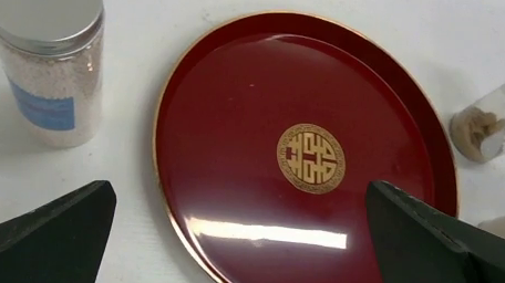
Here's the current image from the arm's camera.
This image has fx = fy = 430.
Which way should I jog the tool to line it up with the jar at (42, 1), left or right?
left
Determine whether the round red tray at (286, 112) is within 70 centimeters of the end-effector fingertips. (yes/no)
yes
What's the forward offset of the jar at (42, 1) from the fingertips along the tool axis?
11.3 centimeters
